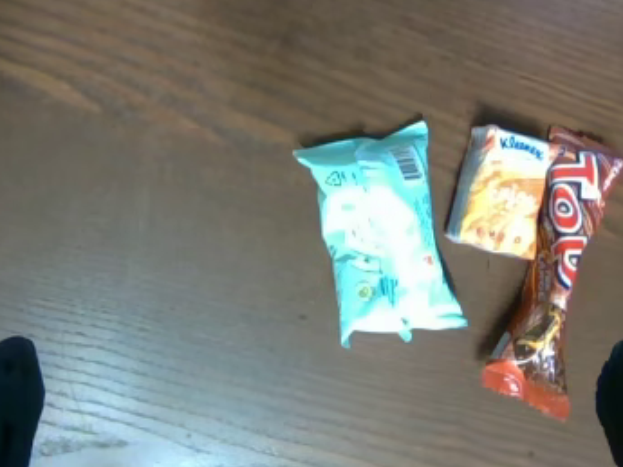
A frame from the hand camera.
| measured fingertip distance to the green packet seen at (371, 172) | 24.8 cm |
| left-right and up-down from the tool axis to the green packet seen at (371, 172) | 3.1 cm to the right, 8.1 cm down |
